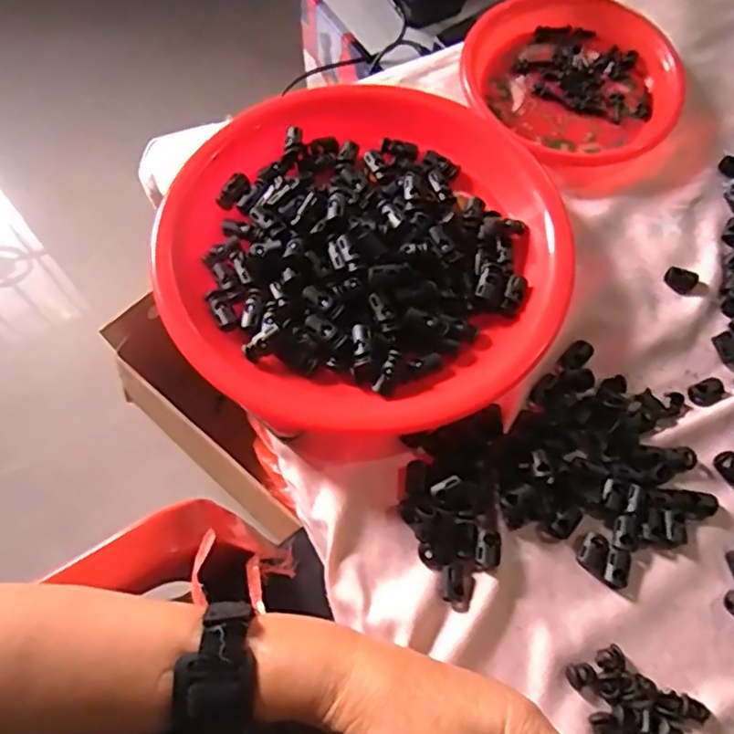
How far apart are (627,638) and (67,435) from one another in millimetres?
781

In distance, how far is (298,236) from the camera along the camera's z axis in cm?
39.9

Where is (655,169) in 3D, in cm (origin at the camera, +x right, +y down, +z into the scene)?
(21.0, -14.4, 45.9)

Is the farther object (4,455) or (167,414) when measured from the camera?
(4,455)

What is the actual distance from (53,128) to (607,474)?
1952mm

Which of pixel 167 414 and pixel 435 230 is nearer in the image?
pixel 435 230

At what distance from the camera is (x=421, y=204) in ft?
1.349

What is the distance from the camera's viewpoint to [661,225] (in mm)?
444

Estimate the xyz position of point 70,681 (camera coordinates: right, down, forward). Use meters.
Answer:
(-0.131, 0.139, 0.278)

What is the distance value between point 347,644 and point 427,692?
42 mm

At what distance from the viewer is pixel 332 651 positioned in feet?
0.963

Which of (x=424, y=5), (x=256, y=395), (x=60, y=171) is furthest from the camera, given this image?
(x=60, y=171)

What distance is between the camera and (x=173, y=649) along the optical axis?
0.944 ft

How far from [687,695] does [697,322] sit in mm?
223

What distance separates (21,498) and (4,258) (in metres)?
1.554

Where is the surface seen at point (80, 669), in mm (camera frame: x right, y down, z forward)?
(-127, 134, 279)

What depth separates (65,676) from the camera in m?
0.278

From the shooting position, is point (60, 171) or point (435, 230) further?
point (60, 171)

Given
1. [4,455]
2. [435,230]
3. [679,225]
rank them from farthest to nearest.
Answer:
[4,455], [679,225], [435,230]

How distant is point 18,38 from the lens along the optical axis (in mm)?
1517

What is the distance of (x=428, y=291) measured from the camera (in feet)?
1.260

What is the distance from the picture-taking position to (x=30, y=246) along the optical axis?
2.132m

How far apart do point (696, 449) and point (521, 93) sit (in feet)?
0.953
